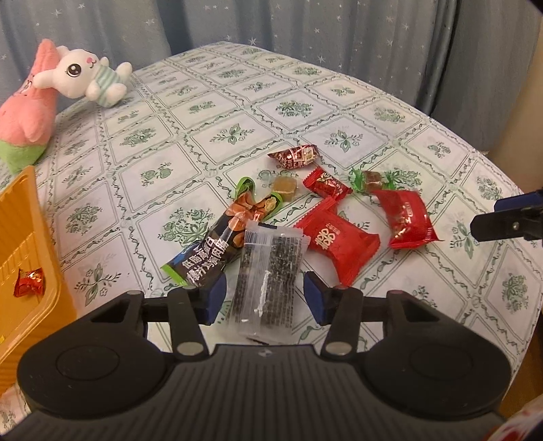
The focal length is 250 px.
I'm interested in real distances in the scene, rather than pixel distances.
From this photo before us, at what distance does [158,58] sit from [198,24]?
166 mm

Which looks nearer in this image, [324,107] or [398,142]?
[398,142]

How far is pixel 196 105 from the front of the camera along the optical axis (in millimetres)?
341

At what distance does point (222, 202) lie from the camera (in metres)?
0.23

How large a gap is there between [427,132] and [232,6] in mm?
641

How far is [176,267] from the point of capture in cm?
17.2

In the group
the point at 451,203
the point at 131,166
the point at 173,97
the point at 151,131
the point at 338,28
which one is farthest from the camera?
the point at 338,28

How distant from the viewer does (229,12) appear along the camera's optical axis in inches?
21.93

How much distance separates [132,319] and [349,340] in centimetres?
6.8

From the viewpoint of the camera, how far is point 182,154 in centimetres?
27.6

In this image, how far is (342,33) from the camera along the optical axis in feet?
2.21

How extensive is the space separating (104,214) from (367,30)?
1.11m

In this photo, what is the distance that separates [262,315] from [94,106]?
534mm

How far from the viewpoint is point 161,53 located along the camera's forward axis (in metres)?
0.53

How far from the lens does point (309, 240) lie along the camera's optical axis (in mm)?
188

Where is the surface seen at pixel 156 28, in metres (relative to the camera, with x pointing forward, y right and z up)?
(0.465, -0.274, 0.469)

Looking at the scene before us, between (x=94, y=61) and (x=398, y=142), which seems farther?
(x=94, y=61)

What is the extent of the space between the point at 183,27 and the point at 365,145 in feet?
2.14

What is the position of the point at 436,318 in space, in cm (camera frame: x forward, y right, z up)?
(6.5, 5.7, -3.5)

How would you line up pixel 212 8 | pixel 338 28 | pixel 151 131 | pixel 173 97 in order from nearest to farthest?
pixel 151 131 → pixel 173 97 → pixel 212 8 → pixel 338 28

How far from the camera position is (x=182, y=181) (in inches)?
9.85

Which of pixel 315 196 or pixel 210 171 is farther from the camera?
pixel 210 171

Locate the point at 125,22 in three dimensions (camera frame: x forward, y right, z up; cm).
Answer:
(43.0, -35.7, 49.1)
